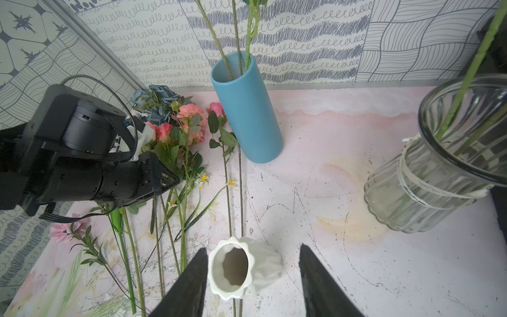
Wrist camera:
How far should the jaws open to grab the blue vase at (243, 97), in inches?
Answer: Roughly 3.1 inches.
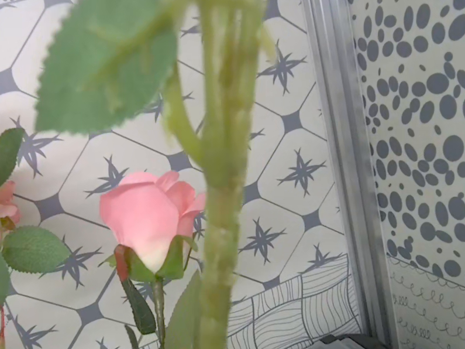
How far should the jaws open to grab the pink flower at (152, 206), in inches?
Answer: Roughly 1.8 inches.
